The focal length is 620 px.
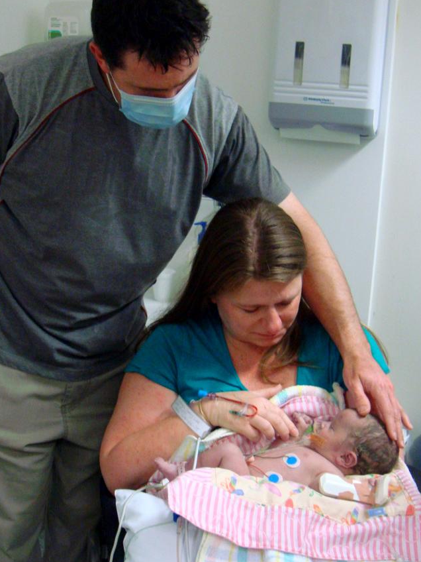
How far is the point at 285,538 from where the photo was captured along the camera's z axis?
3.89ft

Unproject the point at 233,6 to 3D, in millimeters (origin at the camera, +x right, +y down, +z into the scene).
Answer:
(93, -1083, 2464)

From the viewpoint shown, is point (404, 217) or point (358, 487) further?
point (404, 217)

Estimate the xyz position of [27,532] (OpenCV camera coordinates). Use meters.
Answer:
(-0.52, 0.72, 1.78)

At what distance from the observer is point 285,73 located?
231 centimetres

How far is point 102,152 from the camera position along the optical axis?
1383 mm

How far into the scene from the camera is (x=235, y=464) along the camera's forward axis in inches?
54.4

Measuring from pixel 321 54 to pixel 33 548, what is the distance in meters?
1.90

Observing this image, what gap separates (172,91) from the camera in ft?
4.00

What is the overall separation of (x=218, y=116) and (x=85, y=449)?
0.98 m

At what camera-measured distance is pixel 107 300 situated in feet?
5.06

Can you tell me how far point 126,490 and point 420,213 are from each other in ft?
5.30

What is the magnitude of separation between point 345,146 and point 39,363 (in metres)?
1.45

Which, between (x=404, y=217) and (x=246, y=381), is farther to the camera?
(x=404, y=217)

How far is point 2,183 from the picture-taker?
1425 mm

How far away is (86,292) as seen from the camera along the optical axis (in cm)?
149

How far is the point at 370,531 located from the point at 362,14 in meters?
1.71

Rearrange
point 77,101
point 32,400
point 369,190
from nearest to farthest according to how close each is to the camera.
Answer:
point 77,101, point 32,400, point 369,190

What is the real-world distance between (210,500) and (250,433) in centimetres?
20

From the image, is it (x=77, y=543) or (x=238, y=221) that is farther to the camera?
(x=77, y=543)

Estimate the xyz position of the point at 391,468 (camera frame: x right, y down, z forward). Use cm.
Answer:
(42, 43, 144)

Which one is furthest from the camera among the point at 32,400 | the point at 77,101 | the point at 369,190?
the point at 369,190

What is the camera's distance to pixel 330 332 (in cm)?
157
